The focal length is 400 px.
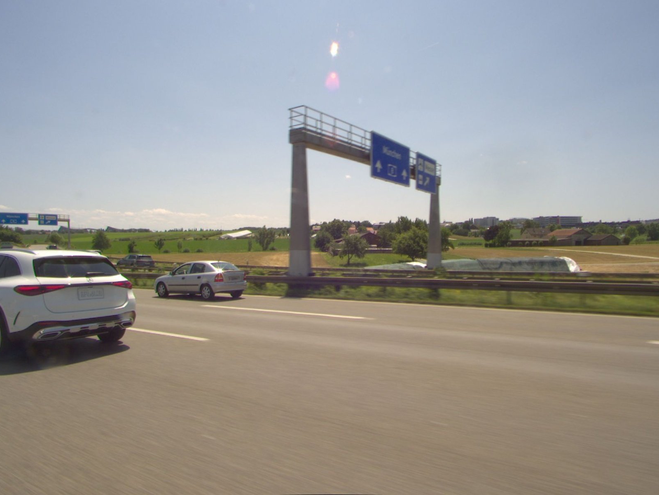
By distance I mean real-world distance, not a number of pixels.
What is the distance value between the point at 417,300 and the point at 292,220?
308 inches

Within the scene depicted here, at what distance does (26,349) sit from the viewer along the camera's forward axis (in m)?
5.38

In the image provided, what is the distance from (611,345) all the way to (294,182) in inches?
566

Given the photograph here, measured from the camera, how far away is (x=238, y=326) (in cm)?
916

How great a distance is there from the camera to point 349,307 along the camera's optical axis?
41.6 feet

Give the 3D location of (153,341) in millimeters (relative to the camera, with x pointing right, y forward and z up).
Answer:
(-2874, 6591, -1483)

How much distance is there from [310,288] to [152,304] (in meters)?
12.4

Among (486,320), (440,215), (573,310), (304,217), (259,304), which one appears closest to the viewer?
(486,320)

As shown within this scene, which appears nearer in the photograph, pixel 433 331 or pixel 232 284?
pixel 433 331

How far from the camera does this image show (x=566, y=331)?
331 inches

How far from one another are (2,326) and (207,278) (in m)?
9.04

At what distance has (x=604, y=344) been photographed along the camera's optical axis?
23.5ft

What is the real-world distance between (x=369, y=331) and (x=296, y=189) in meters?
11.5

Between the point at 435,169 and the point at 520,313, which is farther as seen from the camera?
the point at 435,169

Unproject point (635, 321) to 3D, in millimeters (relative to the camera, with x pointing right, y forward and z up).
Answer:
(7338, 9672, -1710)

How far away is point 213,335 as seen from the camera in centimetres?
801

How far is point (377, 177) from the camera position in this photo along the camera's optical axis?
77.1ft

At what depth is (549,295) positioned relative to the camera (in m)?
12.6

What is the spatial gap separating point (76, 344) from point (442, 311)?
30.8ft

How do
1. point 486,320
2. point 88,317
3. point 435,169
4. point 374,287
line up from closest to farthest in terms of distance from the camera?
point 88,317 < point 486,320 < point 374,287 < point 435,169

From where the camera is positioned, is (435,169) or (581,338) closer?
(581,338)

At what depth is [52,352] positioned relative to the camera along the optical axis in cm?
522

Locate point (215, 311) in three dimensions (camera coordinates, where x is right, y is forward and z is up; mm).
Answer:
(-3384, 11985, -1814)
